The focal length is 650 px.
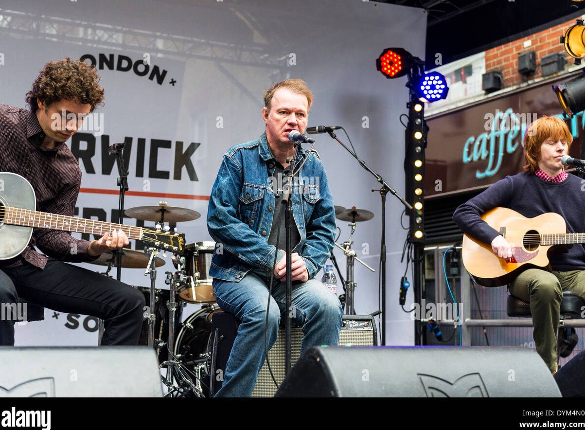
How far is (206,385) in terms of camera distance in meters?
5.01

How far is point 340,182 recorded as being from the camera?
701 cm

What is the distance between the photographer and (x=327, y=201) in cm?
364

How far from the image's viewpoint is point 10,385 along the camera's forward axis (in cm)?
153

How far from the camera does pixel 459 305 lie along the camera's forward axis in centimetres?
756

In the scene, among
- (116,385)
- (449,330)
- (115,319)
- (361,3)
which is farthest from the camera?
(449,330)

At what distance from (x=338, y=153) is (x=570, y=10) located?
3.08 m

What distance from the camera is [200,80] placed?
265 inches

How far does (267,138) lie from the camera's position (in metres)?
3.58

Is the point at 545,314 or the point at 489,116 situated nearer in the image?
the point at 545,314

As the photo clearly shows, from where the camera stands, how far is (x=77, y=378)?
1.59m

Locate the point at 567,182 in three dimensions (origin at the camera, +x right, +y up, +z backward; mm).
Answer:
(1828, 215, -4297)

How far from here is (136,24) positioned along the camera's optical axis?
6531mm

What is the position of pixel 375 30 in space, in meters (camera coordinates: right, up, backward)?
(0.94, 2.09, -7.32)

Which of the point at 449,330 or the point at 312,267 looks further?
the point at 449,330

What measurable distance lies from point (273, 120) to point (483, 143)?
694 cm

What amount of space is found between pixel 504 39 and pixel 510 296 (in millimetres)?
4602

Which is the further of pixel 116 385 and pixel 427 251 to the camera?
pixel 427 251

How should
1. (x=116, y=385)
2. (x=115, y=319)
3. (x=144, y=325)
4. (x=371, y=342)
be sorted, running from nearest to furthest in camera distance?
(x=116, y=385) < (x=115, y=319) < (x=371, y=342) < (x=144, y=325)

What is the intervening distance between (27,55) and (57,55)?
0.89 ft

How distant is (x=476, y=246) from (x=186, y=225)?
3.18 m

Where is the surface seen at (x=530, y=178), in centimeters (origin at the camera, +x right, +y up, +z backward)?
(160, 24, -434)

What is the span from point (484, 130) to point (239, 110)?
15.1 ft
